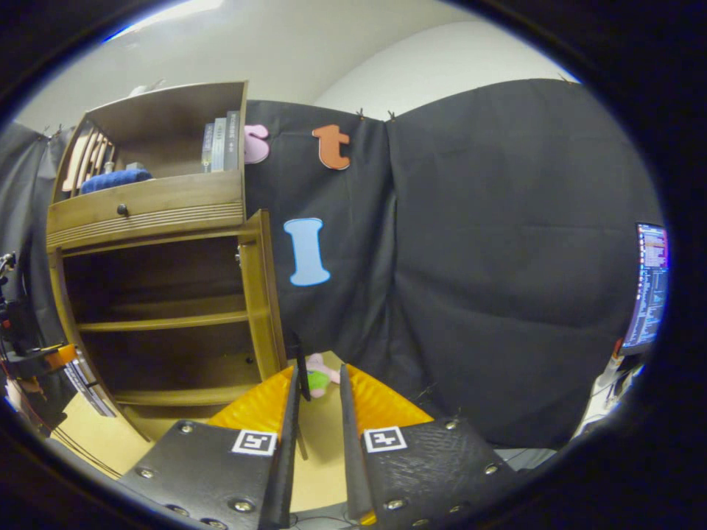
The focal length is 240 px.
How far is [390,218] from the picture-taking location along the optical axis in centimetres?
112.6

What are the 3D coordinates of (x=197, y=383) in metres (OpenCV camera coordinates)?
(-0.473, 0.426, 0.528)

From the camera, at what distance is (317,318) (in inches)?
37.88

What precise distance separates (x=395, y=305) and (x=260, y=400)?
1108 mm

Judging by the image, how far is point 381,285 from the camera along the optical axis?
3.679 feet

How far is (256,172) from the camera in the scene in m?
0.815

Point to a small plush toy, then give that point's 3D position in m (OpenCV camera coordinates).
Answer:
(319, 377), at (-0.094, 0.396, 0.645)

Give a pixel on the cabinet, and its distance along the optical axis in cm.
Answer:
[153,295], 57.4 cm

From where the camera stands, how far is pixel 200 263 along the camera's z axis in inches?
26.00

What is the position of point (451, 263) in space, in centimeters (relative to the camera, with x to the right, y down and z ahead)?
(39.6, -0.7, 88.9)

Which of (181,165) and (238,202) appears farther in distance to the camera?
(181,165)

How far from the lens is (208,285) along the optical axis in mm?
675

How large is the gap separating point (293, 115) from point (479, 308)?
1230 mm

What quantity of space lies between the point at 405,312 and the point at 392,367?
37.8 cm

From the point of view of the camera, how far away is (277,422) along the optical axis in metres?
0.074

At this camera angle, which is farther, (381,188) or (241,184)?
(381,188)

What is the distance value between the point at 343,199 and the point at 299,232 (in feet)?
0.897

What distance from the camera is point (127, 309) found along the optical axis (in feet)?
1.520

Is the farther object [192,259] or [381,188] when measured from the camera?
[381,188]
